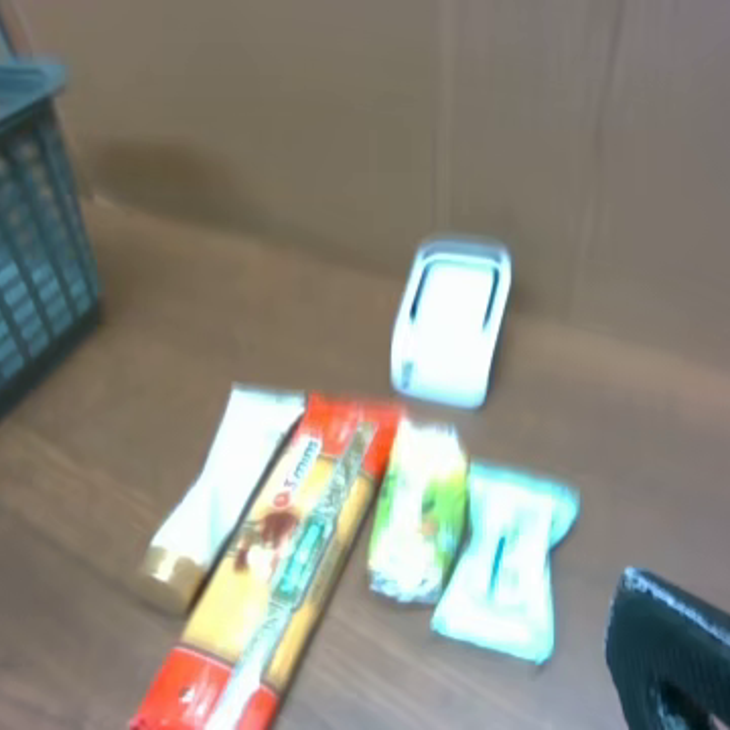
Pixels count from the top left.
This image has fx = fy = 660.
<question>Is the teal packet located at (491,615) right of the gripper or left of it?
A: right
B: left</question>
<answer>A</answer>
<question>In the eye-in-hand camera, how far vertically is the teal packet located at (491,615) from the gripper's approach line?
A: down 0.267 m
B: up 0.267 m</question>
<answer>A</answer>
